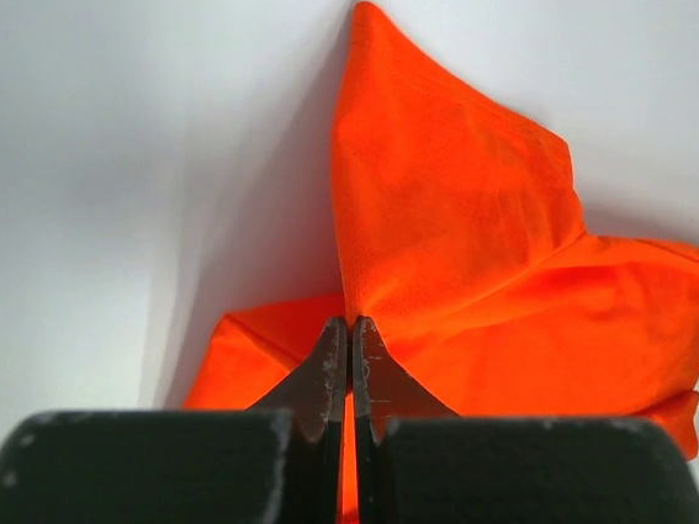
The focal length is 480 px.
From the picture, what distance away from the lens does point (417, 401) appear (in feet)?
0.281

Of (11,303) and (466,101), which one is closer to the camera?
(11,303)

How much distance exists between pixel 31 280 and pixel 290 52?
12.1 cm

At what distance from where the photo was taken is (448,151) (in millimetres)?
226

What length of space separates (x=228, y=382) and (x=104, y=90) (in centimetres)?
12.0

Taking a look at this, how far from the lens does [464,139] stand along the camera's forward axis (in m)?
0.229

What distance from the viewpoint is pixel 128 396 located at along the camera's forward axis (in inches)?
7.67

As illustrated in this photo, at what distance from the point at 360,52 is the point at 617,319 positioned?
0.296 meters

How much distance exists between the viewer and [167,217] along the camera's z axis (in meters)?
0.179

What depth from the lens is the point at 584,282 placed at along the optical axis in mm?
336

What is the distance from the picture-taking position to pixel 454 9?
0.703ft

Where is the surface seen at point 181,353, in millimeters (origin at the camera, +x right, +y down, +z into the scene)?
(-69, 37, 201)

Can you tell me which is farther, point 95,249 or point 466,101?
point 466,101

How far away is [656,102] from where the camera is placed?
323 mm

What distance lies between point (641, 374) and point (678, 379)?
7.5 centimetres

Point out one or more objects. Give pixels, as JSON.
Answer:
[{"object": "orange t-shirt", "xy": [475, 255]}]

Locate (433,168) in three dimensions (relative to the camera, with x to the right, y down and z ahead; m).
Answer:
(0.038, -0.043, 0.222)

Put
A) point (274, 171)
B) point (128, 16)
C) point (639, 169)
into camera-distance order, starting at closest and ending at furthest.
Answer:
point (128, 16) < point (274, 171) < point (639, 169)
